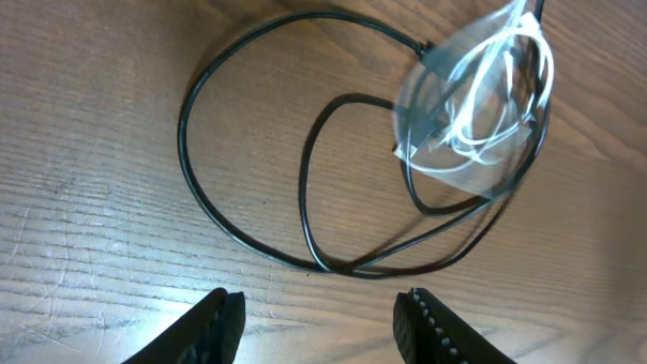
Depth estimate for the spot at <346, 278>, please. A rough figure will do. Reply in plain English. Around 25 cm.
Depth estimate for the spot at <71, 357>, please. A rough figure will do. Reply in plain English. Around 19 cm.
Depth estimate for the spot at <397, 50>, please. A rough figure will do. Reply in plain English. Around 23 cm.
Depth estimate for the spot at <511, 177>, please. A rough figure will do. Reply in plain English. Around 29 cm.
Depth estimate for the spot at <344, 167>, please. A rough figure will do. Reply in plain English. Around 23 cm.
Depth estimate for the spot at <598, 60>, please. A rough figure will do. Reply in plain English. Around 31 cm.
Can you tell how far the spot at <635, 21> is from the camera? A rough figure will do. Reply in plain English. 32 cm from the camera.
